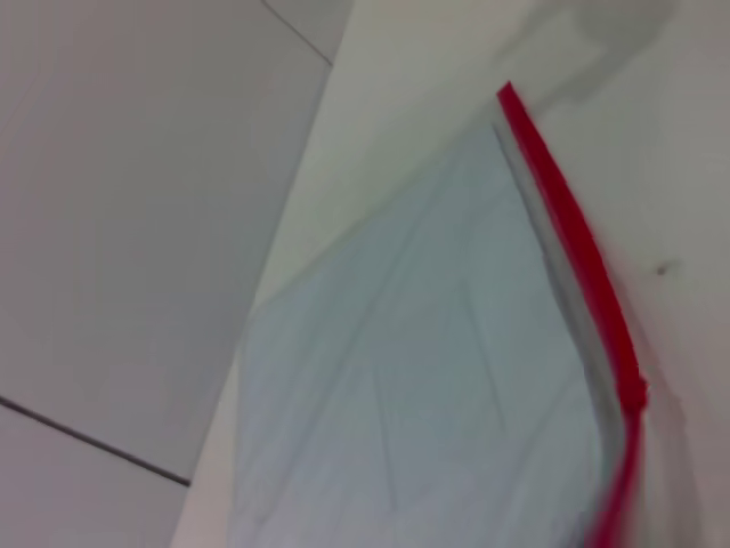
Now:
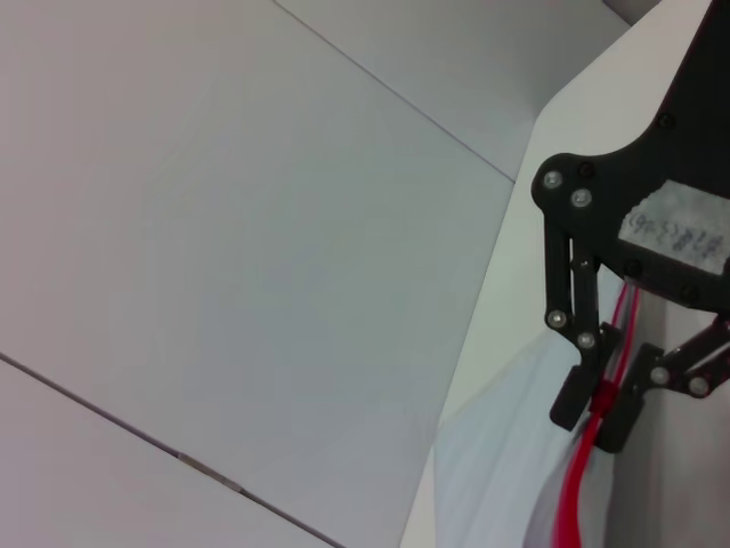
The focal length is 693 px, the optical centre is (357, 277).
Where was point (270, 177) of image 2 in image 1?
[45, 25]
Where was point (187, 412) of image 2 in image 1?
out of view
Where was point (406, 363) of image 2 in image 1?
[214, 253]
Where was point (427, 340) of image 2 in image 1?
[238, 229]
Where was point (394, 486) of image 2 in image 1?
[198, 385]
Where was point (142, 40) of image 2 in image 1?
out of view
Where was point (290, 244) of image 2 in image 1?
[72, 110]
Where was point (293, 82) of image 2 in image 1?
out of view
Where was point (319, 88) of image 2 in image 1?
out of view
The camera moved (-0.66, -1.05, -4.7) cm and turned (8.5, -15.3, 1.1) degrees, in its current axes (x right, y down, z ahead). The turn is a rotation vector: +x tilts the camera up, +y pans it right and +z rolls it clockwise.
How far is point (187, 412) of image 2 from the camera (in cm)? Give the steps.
Match in image 1: out of view, so can't triangulate
Depth ≈ 49.6 cm
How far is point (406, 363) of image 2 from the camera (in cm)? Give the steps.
Match in image 1: (214, 253)
Lens distortion: small
Corrected for the turn = (214, 253) rotated by (-8.5, 15.3, -1.1) degrees = (402, 357)
Disparity in y = 357 - 363 = -6 px, too small to triangulate
Depth ≈ 60.2 cm
